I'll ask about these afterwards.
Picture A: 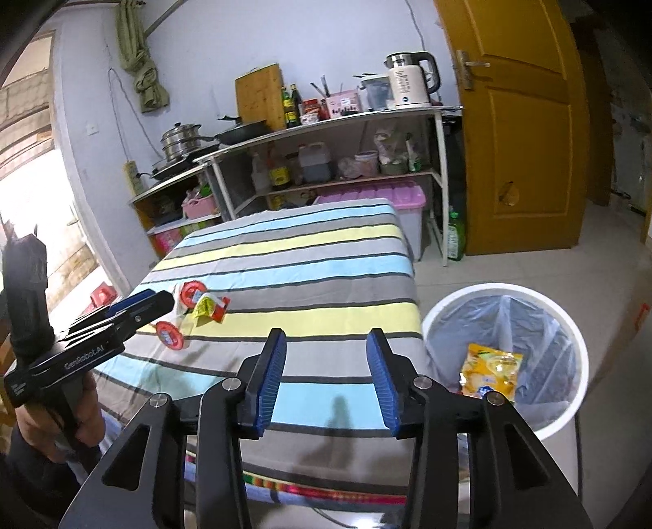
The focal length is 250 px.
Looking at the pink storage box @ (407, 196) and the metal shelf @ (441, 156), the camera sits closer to the metal shelf.
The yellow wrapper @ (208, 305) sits 0.32 meters from the camera.
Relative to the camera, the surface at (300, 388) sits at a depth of 0.21 meters.
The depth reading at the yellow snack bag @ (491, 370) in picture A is 0.31 meters.
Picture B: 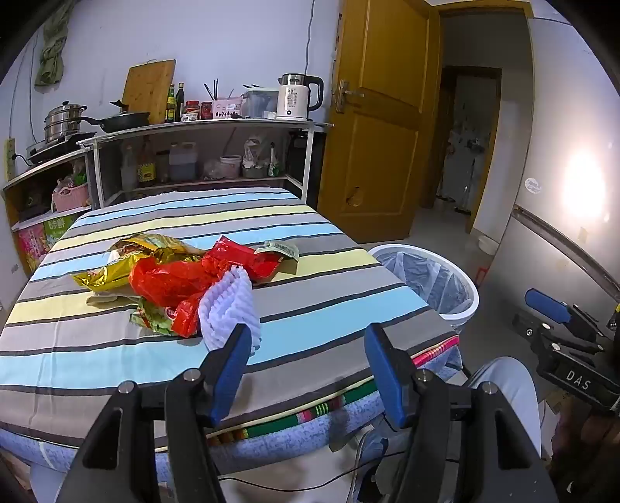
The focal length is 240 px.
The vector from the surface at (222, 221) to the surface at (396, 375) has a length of 0.40 meters.
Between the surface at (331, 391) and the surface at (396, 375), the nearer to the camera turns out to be the surface at (396, 375).
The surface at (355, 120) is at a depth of 1.07 meters.
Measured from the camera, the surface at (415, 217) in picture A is 1.02 meters away.
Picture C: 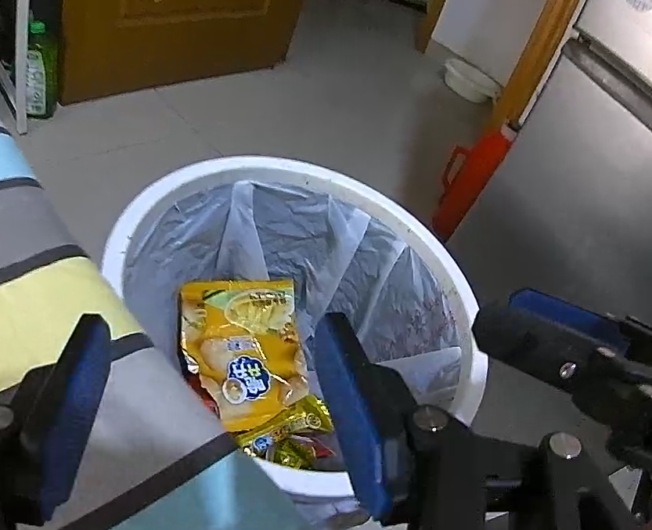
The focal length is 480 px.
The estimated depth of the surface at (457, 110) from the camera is 1.91 meters.
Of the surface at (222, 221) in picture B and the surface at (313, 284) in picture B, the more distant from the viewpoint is the surface at (222, 221) in picture B.
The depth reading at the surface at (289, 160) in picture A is 1.28 meters.
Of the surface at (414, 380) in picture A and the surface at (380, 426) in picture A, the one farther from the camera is the surface at (380, 426) in picture A.
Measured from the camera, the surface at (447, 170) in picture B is 2.63 meters away.
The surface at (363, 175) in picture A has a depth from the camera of 1.20 meters.
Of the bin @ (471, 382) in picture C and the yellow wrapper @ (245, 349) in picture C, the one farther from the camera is the yellow wrapper.
